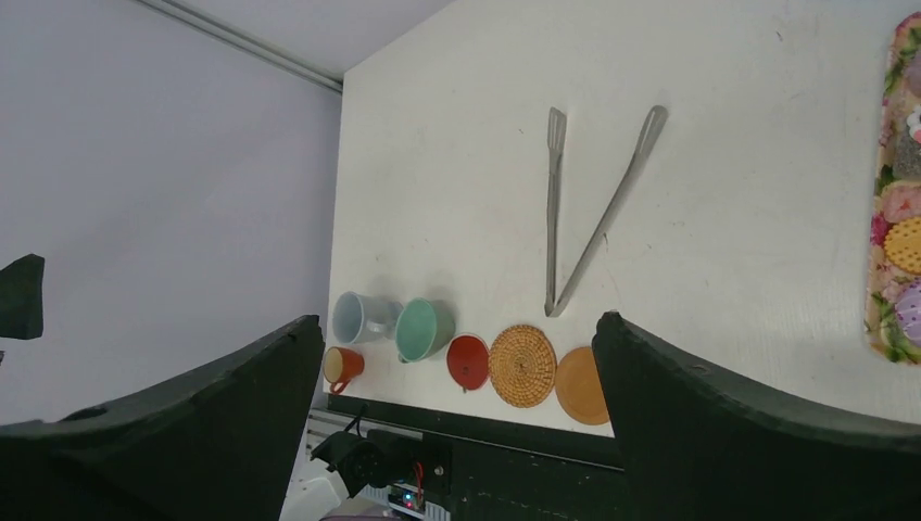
The floral tray at pixel [882, 331] right of the gripper? Answer yes or no.
Yes.
At what distance from the camera does the floral tray at pixel [882, 331] appear in centimeters? Roughly is fine. Say it as you would aloud.
Thirty-eight centimetres.
